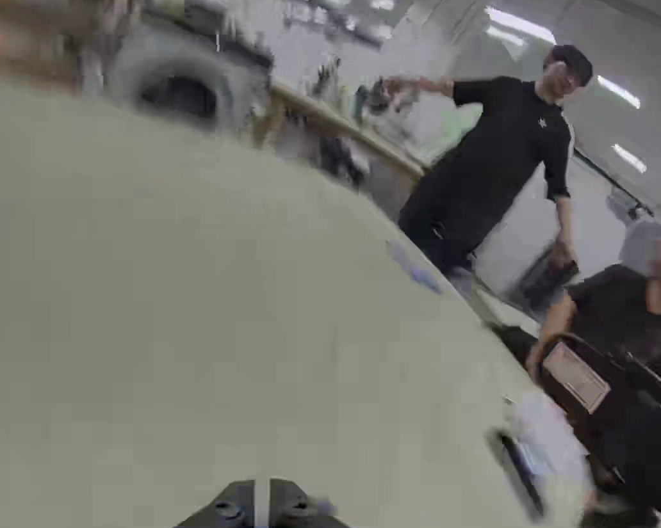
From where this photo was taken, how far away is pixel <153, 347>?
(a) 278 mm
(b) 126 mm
a
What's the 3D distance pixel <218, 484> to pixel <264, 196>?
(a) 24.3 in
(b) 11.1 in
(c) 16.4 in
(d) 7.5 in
a
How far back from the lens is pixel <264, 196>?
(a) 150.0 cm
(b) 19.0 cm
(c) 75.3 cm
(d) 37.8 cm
c
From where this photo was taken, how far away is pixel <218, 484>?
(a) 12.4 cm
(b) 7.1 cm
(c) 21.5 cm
c
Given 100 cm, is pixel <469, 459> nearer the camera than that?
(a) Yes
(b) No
a
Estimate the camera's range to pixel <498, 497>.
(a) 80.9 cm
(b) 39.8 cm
b
